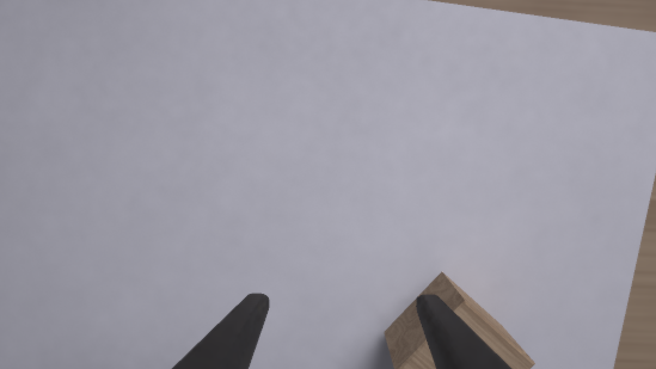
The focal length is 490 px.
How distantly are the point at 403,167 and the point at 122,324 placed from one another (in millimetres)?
168

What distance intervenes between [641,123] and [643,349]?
0.406 feet

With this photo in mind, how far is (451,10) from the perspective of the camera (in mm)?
241

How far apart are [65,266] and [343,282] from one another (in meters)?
0.144

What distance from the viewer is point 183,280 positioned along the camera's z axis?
0.256m

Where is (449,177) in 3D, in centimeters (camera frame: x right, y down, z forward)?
(6.3, -0.4, 25.0)

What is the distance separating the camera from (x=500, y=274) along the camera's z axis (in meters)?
0.257

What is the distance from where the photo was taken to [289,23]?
241 millimetres

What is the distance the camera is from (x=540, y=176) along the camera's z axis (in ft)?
0.822

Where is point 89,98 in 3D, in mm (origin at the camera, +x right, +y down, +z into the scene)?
(-118, -42, 245)

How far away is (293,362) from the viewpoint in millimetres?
262

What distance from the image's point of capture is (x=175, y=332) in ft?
0.851

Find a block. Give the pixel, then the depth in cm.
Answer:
[417,351], 21.5 cm

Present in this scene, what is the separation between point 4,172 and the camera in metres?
0.249

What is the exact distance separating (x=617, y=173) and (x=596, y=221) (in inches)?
1.05
